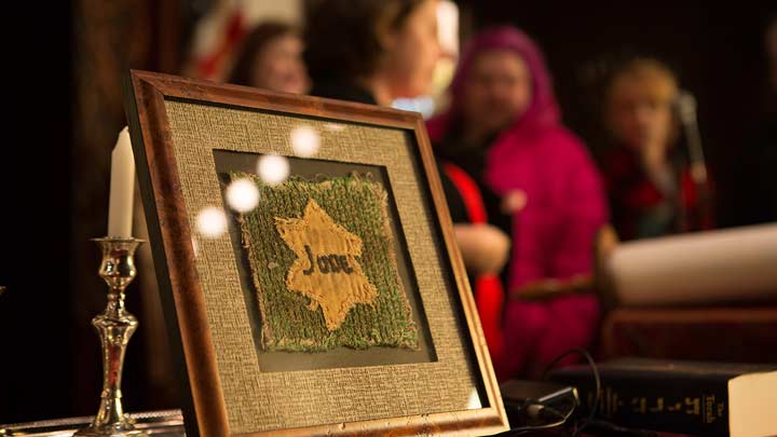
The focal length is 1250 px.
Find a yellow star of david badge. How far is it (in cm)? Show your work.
Pixel: (325, 264)
Opposite edges: (302, 215), (346, 315)
Size in pixels = sqrt((346 - 302)^2 + (315 - 215)^2) = 109 px
Real size ≈ 9.0 cm
Depth = focal length * real size / size in pixels = 1250 * 9.0 / 109 = 103.2 cm
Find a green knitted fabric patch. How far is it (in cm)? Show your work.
Pixel: (325, 267)
Opposite edges: (251, 174), (368, 346)
Size in pixels = sqrt((368 - 251)^2 + (346 - 174)^2) = 208 px
Real size ≈ 17.1 cm
Depth = focal length * real size / size in pixels = 1250 * 17.1 / 208 = 102.8 cm
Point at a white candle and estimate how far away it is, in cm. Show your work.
Pixel: (121, 188)
Opposite edges: (119, 237), (124, 126)
Size in pixels = sqrt((124 - 119)^2 + (237 - 126)^2) = 111 px
Real size ≈ 9.3 cm
Depth = focal length * real size / size in pixels = 1250 * 9.3 / 111 = 104.7 cm
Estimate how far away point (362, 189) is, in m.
1.084
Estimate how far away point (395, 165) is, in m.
1.118
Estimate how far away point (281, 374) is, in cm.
95.3
